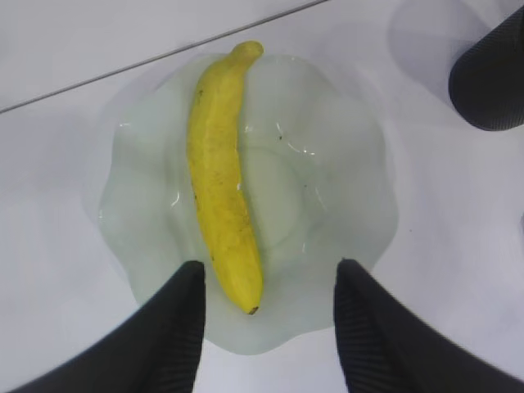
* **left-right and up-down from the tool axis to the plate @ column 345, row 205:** Right by 0.067 m and down by 0.067 m.
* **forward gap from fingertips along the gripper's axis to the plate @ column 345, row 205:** 0.211 m.
